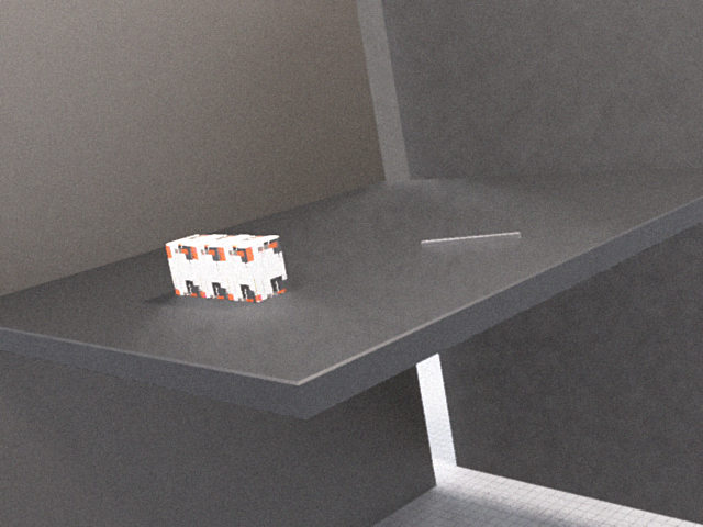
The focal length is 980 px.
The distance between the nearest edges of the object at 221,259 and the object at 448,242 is 18cm.
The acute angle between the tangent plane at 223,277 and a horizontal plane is 90°.
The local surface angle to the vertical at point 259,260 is 0°.
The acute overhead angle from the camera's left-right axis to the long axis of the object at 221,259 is 46°.
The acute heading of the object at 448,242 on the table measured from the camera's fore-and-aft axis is 66°.
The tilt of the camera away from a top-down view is 78°.
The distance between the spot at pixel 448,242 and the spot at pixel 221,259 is 26cm.
